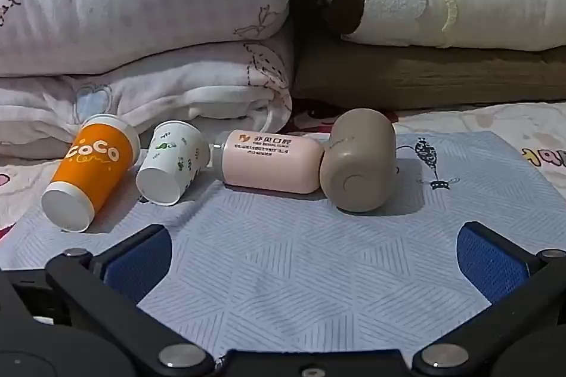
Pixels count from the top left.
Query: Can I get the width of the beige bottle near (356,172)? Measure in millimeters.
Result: 70 mm, roughly.
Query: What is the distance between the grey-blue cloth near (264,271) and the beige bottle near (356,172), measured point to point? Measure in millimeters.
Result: About 125 mm.
